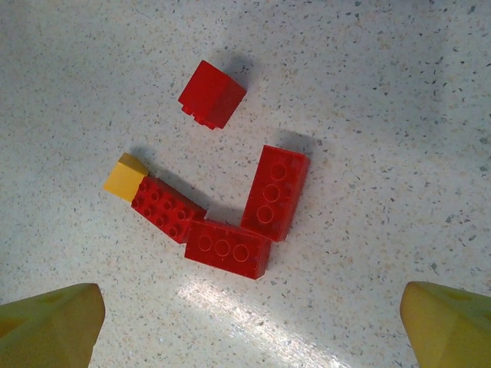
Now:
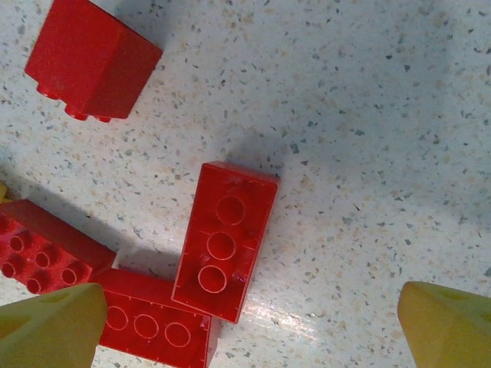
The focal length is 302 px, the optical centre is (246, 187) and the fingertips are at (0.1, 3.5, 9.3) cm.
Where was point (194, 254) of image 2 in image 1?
[255, 199]
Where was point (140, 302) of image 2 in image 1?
[220, 231]
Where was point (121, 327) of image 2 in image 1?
[207, 249]
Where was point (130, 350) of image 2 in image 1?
[210, 264]
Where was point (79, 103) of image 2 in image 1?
[202, 115]
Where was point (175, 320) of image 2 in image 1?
[240, 243]
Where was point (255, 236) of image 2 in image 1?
[291, 188]
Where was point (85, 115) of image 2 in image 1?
[205, 121]
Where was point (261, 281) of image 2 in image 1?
[296, 228]
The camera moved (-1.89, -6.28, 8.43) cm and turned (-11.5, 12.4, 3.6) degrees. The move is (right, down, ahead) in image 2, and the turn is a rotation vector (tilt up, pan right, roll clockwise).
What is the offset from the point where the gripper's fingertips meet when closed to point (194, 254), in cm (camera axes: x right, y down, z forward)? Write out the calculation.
Match in image 1: (255, 199)
Lens distortion: small
Corrected for the turn = (255, 199) rotated by (11.5, -12.4, -3.6) degrees = (187, 139)
Shift in y = 139 − 254 = -115 px
Pixels from centre = 139 − 187 = -48 px
Depth = (focal length × move down − pixels from centre × move ahead) / shift = (302 × (-6.28) − (-48) × 8.43) / (-115) = (-1896.56 − (-404.64)) / (-115) = -1491.92 / (-115) = 13.0 cm
Right of the camera = (x − centre x) × depth / focal length = (194 − 246) × 13.0 / 302 = -2.2 cm
Down from the camera = (y − centre y) × depth / focal length = (254 − 187) × 13.0 / 302 = 2.9 cm
Offset = (right, down, depth) − fingertips = (-2.2, 2.9, 13.0) − (0.1, 3.5, 9.3) = (-2.3, -0.6, 3.7) cm
Would closing now pinch that exact spot? no
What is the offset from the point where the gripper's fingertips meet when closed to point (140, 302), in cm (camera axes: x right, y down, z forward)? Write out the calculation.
Match in image 1: (220, 231)
Lens distortion: small
Corrected for the turn = (220, 231) rotated by (11.5, -12.4, -3.6) degrees = (153, 174)
Shift in y = 174 − 302 = -128 px
Pixels from centre = 174 − 187 = -13 px
Depth = (focal length × move down − pixels from centre × move ahead) / shift = (302 × (-6.28) − (-13) × 8.43) / (-128) = (-1896.56 − (-109.59)) / (-128) = -1786.97 / (-128) = 14.0 cm
Right of the camera = (x − centre x) × depth / focal length = (140 − 246) × 14.0 / 302 = -4.9 cm
Down from the camera = (y − centre y) × depth / focal length = (302 − 187) × 14.0 / 302 = 5.3 cm
Offset = (right, down, depth) − fingertips = (-4.9, 5.3, 14.0) − (0.1, 3.5, 9.3) = (-5.0, 1.8, 4.7) cm
Would closing now pinch that exact spot? no
